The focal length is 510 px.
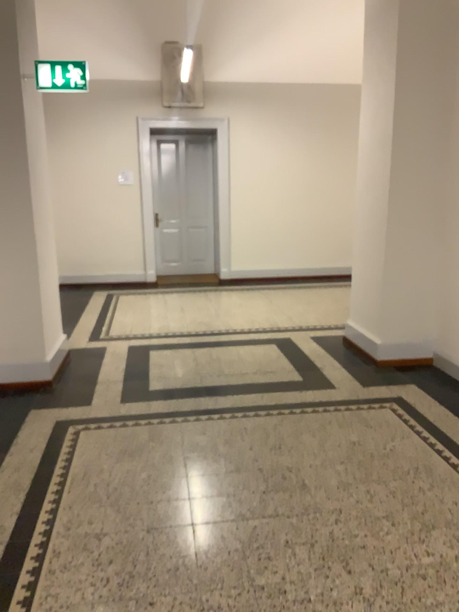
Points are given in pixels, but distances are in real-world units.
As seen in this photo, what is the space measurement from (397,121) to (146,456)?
302 centimetres

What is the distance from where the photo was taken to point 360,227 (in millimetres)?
4480

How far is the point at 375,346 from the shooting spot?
4.34 meters

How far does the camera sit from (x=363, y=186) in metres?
4.39

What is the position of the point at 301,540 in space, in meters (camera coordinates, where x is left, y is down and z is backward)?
(-0.31, 1.03, -2.20)

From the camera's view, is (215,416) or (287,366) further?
(287,366)

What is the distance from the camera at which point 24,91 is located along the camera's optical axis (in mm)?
3557

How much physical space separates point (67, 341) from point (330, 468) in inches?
108

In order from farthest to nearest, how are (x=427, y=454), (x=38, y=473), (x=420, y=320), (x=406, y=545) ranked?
1. (x=420, y=320)
2. (x=427, y=454)
3. (x=38, y=473)
4. (x=406, y=545)

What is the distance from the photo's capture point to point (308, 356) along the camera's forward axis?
14.9 ft

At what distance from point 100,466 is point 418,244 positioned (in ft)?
9.68

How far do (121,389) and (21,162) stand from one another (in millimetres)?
1780

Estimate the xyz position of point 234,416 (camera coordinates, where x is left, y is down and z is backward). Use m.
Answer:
(-0.04, 0.78, -3.41)

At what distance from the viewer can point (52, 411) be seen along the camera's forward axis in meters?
3.47

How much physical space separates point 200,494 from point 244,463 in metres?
0.36

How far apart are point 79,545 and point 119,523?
0.20 meters

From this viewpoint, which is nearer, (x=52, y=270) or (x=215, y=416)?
(x=215, y=416)

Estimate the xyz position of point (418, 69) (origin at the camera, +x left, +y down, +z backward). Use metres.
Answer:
(-1.44, -1.74, -3.89)

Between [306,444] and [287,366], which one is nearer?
[306,444]

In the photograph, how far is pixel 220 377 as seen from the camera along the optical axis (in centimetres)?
407

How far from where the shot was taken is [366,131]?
4.36 m

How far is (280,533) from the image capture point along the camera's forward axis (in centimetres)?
225

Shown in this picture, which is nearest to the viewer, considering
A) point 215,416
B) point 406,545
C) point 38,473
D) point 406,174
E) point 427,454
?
point 406,545
